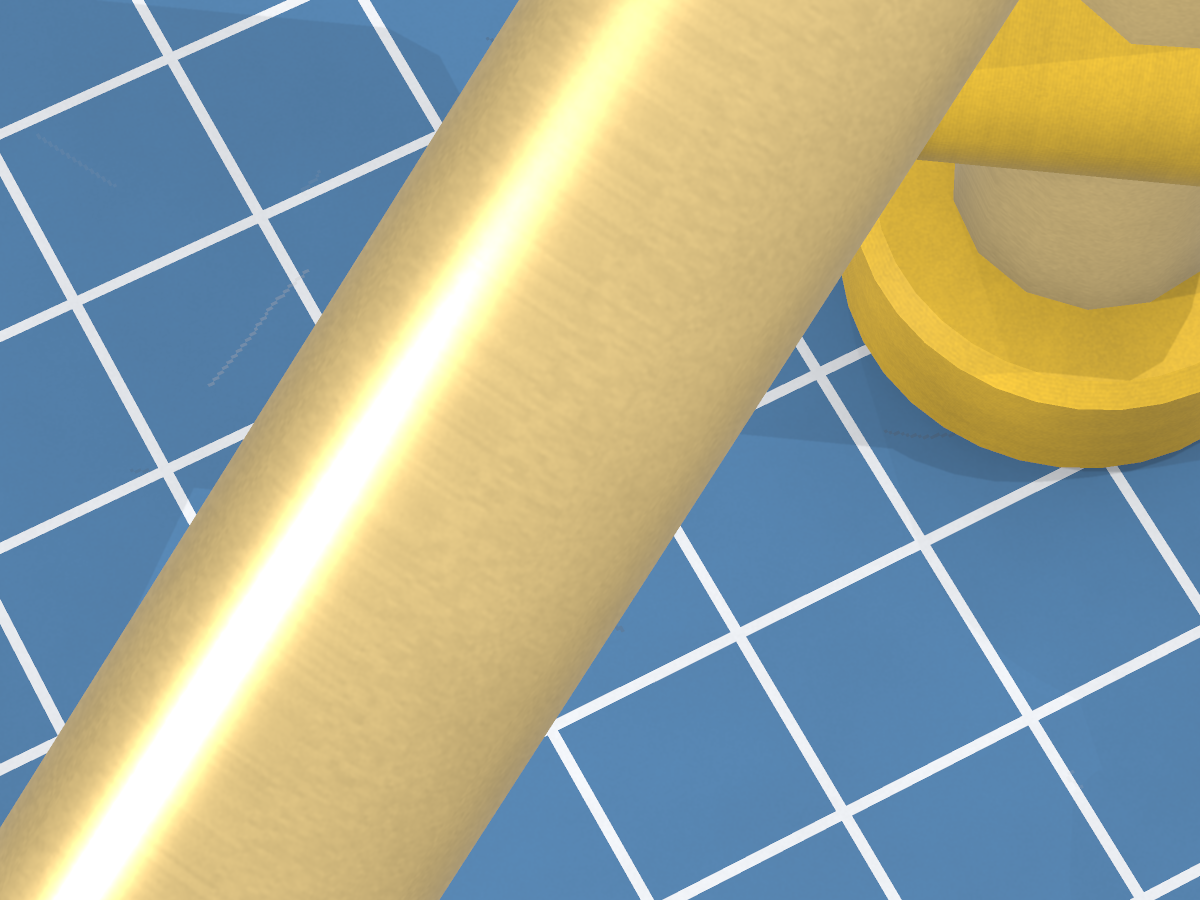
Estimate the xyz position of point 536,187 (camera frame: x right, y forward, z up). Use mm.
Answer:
(-8, 511, 32)

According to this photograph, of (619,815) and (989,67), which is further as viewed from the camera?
(619,815)

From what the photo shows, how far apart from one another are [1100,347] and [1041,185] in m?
0.045

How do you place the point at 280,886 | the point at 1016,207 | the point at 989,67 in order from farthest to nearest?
1. the point at 1016,207
2. the point at 989,67
3. the point at 280,886

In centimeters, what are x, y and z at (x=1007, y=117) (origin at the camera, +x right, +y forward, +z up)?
(6.9, 71.4, 5.6)

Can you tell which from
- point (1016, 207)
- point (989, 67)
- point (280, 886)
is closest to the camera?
point (280, 886)

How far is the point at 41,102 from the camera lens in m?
0.844

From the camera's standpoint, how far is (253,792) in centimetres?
51.9

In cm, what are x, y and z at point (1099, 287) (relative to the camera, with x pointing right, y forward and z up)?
(9.3, 78.4, 3.0)

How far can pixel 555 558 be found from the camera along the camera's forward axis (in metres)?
0.518

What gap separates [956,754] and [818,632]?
35 mm

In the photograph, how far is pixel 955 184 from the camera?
0.798m

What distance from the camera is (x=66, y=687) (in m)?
0.793

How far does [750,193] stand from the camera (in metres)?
0.509

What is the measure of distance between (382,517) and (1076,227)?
0.915 ft

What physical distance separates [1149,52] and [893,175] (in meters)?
0.190

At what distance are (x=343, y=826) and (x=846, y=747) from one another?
0.283 metres

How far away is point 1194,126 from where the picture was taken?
712 millimetres

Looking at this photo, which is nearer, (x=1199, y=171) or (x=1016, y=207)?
(x=1199, y=171)

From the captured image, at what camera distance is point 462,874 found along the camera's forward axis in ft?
2.559

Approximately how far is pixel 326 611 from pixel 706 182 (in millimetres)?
70

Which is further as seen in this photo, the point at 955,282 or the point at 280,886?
the point at 955,282

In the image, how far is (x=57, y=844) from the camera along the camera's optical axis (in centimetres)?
52.8
